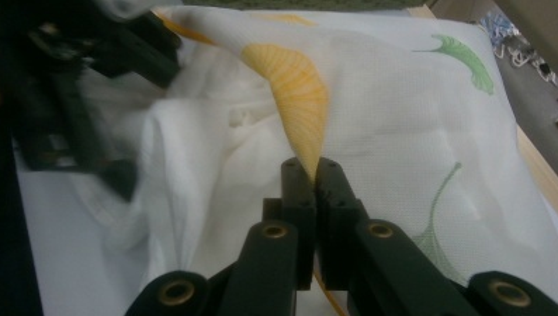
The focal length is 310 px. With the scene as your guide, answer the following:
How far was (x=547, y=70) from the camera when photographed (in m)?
1.834

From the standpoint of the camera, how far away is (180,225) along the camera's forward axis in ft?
0.492

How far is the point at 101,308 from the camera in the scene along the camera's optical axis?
18.6 centimetres

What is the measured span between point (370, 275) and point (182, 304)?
1.47 inches

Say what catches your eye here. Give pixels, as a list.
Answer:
- cloth (404, 97)

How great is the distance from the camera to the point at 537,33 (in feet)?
4.164

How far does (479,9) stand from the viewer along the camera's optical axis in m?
1.739

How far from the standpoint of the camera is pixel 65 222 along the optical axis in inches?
7.91

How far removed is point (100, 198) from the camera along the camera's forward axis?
211mm

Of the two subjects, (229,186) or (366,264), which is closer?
(366,264)

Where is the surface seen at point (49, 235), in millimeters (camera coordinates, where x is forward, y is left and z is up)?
(196, 149, -50)

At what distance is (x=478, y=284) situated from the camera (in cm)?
5.7

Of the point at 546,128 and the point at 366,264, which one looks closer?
the point at 366,264

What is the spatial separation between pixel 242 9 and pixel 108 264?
0.270m

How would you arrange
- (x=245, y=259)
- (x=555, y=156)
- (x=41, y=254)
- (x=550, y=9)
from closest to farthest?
(x=245, y=259)
(x=41, y=254)
(x=550, y=9)
(x=555, y=156)

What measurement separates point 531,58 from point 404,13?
189.3cm

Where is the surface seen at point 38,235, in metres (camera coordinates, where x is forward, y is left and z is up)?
(0.194, 0.155, -0.050)

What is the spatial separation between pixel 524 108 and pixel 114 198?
210.3 cm
